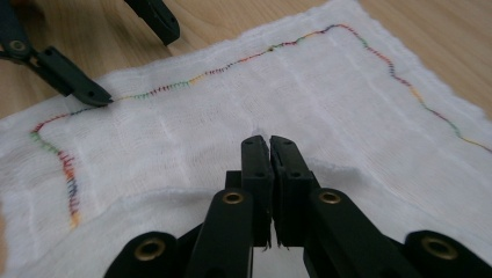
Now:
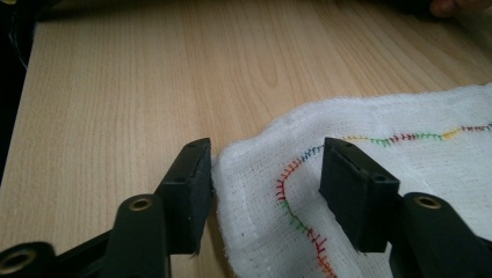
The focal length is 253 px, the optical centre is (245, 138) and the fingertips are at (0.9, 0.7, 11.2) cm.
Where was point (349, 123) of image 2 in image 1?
[118, 88]
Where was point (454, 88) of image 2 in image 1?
[207, 46]
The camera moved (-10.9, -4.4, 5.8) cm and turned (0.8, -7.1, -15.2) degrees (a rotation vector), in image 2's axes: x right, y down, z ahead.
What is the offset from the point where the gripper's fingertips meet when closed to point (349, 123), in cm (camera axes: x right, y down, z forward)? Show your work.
Same point in image 1: (118, 88)
Lens distortion: small
With the camera's turn undone = (118, 88) rotated by (-0.8, 7.1, 15.2) degrees = (171, 68)
Parallax in x = 171 − 349 = -178 px
Pixels from centre = 171 − 245 = -74 px
Depth = (focal length × move right − pixels from centre × move ahead) / parallax = (253 × (-10.9) − (-74) × 5.8) / (-178) = (-2757.7 − (-429.2)) / (-178) = -2328.5 / (-178) = 13.1 cm
Right of the camera = (x − centre x) × depth / focal length = (349 − 245) × 13.1 / 253 = 5.4 cm
Down from the camera = (y − centre y) × depth / focal length = (123 − 138) × 13.1 / 253 = -0.8 cm
From the fingertips = (right, down, depth) − fingertips = (5.4, -0.8, 13.1) − (0.9, 0.7, 11.2) = (4.5, -1.5, 1.9) cm
If I closed now, would that point be between the fingertips? no
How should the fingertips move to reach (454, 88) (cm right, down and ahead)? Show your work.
Same point in image 1: (207, 46)
Lens distortion: small
With the camera's turn undone = (207, 46) rotated by (-0.8, 7.1, 15.2) degrees = (263, 48)
Parallax in x = 263 − 454 = -191 px
Pixels from centre = 263 − 245 = 18 px
Depth = (focal length × move right − pixels from centre × move ahead) / parallax = (253 × (-10.9) − 18 × 5.8) / (-191) = (-2757.7 − 104.4) / (-191) = -2862.1 / (-191) = 15.0 cm
Right of the camera = (x − centre x) × depth / focal length = (454 − 245) × 15.0 / 253 = 12.4 cm
Down from the camera = (y − centre y) × depth / focal length = (88 − 138) × 15.0 / 253 = -3.0 cm
From the fingertips = (right, down, depth) − fingertips = (12.4, -3.0, 15.0) − (0.9, 0.7, 11.2) = (11.5, -3.7, 3.8) cm
If I closed now, would that point be between the fingertips? no
